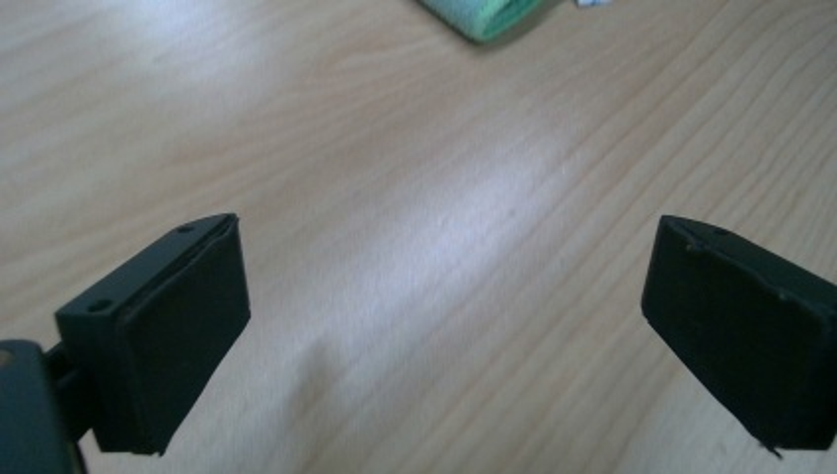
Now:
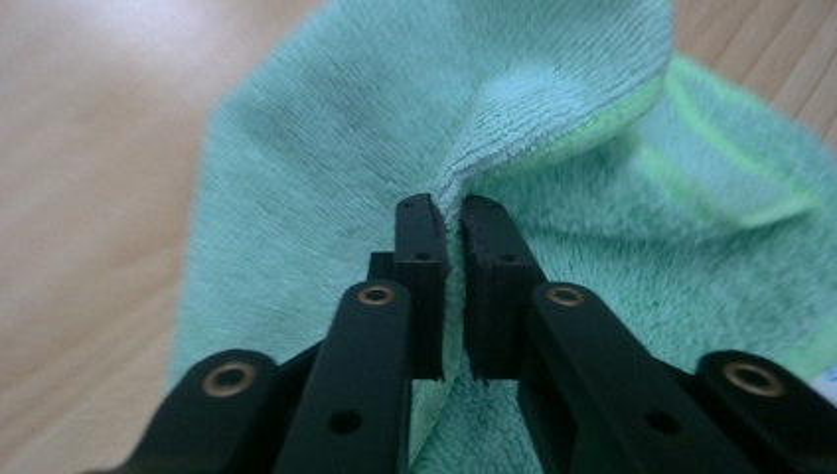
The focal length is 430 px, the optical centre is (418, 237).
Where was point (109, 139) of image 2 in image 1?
[175, 88]
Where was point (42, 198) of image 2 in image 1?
[117, 124]
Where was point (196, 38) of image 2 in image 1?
[252, 26]
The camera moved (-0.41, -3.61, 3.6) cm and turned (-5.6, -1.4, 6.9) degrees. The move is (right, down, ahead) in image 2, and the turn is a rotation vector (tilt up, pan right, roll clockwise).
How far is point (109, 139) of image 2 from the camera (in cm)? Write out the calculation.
Match in image 1: (175, 88)
Lens distortion: small
Corrected for the turn = (175, 88) rotated by (5.6, 1.4, -6.9) degrees = (161, 73)
Parallax in y = 73 - 139 = -66 px
Pixels from centre = 73 - 237 = -164 px
Depth = (focal length * move down - pixels from centre * move ahead) / parallax = (430 * (-3.61) - (-164) * 3.6) / (-66) = (-1552.3 - (-590.4)) / (-66) = -961.9 / (-66) = 14.6 cm
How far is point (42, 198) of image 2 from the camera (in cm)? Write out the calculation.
Match in image 1: (117, 124)
Lens distortion: small
Corrected for the turn = (117, 124) rotated by (5.6, 1.4, -6.9) degrees = (111, 118)
Parallax in y = 118 - 198 = -80 px
Pixels from centre = 118 - 237 = -119 px
Depth = (focal length * move down - pixels from centre * move ahead) / parallax = (430 * (-3.61) - (-119) * 3.6) / (-80) = (-1552.3 - (-428.4)) / (-80) = -1123.9 / (-80) = 14.0 cm
